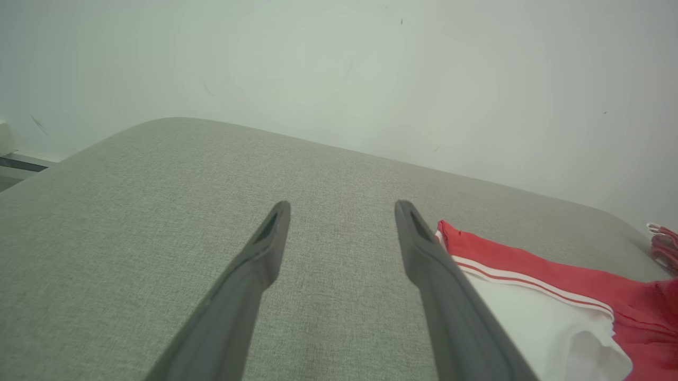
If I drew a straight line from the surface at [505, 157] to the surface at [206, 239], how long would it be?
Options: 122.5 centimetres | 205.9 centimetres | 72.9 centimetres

72.9 centimetres

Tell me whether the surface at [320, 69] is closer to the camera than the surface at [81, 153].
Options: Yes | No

No

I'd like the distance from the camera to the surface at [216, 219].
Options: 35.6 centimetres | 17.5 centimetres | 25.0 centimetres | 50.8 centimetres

25.0 centimetres

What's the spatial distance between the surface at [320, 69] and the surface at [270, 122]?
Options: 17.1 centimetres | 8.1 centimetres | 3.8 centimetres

17.1 centimetres

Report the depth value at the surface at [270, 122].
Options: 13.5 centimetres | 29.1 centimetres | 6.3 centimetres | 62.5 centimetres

62.5 centimetres

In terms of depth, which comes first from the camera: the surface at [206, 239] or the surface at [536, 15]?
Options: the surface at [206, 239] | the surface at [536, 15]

the surface at [206, 239]

